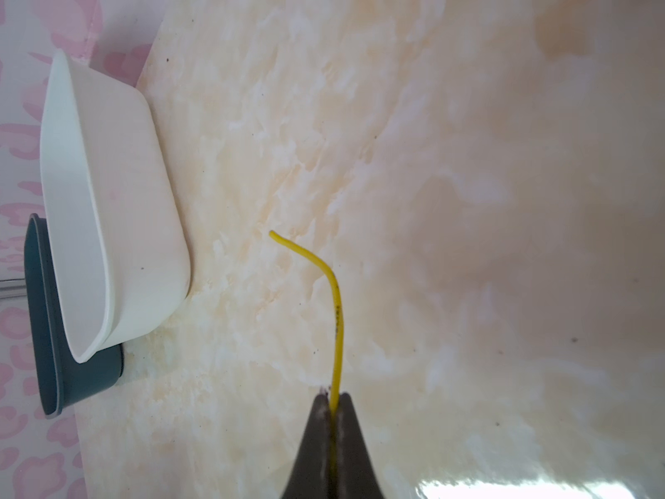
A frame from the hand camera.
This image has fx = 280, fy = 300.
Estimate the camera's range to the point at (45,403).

The distance from the camera to the point at (45,403) is 0.389 metres.

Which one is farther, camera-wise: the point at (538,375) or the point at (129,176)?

Between the point at (538,375) and the point at (129,176), the one lying at greater depth is the point at (129,176).

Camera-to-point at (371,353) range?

From the lens, the point at (371,353) is about 0.144 metres away.

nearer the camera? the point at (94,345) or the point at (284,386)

Between the point at (284,386) and the point at (94,345), the nearer to the camera turns out to be the point at (284,386).

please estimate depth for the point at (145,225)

The distance between the camera and the point at (145,225) comes out to 0.217 metres.

